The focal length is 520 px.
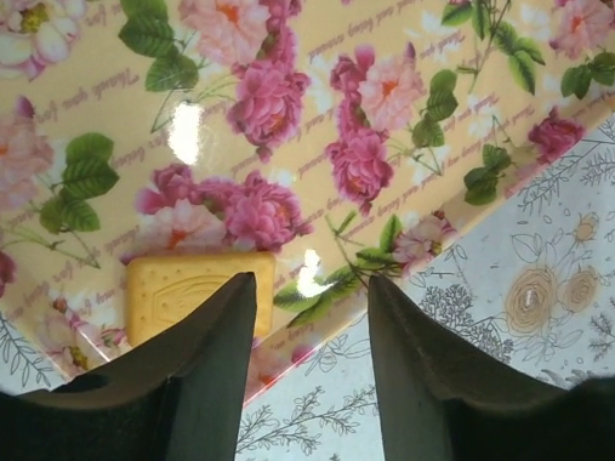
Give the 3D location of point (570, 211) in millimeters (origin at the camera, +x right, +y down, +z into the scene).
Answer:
(150, -11, 292)

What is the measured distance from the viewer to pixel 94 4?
0.550ft

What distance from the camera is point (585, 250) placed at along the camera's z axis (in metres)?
0.304

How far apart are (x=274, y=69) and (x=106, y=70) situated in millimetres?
60

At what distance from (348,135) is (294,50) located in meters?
0.041

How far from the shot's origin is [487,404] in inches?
2.38

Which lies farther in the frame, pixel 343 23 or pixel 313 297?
pixel 313 297

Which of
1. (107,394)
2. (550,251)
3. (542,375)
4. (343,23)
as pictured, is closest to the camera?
(107,394)

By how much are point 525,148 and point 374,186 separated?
8.9cm

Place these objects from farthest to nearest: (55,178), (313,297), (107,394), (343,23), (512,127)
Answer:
(512,127)
(313,297)
(343,23)
(55,178)
(107,394)

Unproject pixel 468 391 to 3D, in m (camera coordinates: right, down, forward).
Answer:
(0.022, 0.022, 0.070)

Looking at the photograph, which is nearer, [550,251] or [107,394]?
[107,394]

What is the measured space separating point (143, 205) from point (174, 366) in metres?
0.117

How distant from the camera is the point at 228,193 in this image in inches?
7.89

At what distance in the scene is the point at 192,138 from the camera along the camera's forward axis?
190 millimetres

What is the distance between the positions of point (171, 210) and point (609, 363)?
0.997 feet

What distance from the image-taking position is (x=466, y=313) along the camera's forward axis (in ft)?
0.900

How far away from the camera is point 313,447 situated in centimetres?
25.1

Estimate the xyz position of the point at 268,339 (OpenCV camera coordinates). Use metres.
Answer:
(-0.016, 0.046, 0.224)

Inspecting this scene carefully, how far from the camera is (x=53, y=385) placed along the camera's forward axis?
195 millimetres

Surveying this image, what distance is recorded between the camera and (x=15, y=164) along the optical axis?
170 millimetres

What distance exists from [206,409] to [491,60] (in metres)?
0.215
